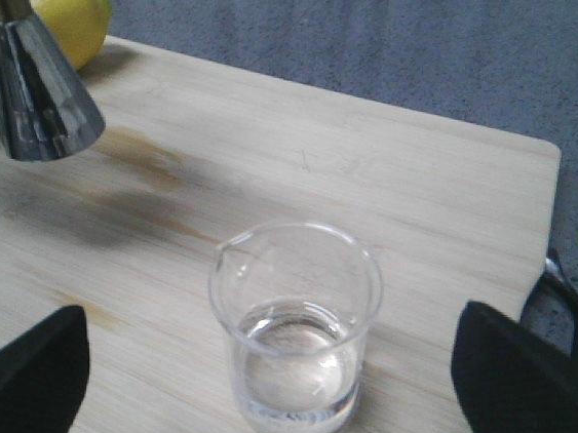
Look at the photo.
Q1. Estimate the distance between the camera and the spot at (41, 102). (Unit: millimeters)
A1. 184

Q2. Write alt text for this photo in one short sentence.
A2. A clear beaker holding some liquid stands on a pale wooden board between two dark gripper fingers.

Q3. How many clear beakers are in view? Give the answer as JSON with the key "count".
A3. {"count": 1}

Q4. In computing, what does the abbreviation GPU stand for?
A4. Graphics processing unit

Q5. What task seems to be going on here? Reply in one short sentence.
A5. The gripper seems to be reaching for a container of clear liquid, perhaps to pick it up or pour it.

